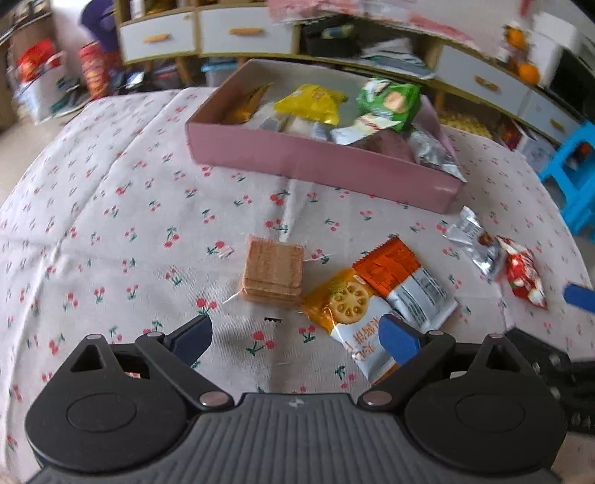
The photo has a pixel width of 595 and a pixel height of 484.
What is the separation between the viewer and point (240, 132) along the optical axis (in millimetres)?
209

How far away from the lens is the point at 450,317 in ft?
0.588

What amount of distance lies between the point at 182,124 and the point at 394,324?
311mm

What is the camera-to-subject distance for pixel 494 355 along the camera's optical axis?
2.80 inches

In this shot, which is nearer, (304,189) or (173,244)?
(173,244)

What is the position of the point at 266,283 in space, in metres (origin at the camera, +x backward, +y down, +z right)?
(-0.159, 0.018, -0.016)

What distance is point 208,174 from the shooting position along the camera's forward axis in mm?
237

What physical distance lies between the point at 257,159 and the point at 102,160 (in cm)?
19.2

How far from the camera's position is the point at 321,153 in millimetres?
215

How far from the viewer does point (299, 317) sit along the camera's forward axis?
17.2cm

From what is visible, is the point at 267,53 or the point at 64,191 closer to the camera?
the point at 64,191

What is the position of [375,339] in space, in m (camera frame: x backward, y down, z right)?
(-0.155, 0.051, 0.048)

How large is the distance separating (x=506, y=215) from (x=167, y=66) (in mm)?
1313

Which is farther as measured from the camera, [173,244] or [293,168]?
[293,168]

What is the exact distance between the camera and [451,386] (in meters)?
0.056

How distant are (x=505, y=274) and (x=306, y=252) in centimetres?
19.2

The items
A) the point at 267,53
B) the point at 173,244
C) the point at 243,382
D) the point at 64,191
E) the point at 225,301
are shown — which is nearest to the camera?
the point at 243,382

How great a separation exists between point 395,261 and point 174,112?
1.062ft

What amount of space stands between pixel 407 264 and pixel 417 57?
114.9cm

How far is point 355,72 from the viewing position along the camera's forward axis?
0.874 metres

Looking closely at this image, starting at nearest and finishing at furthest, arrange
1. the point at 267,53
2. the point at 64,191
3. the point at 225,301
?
the point at 225,301 < the point at 64,191 < the point at 267,53

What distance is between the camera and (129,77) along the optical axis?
88.0 cm

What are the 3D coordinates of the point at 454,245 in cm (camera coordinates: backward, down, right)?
(-22.0, -0.7, 14.3)
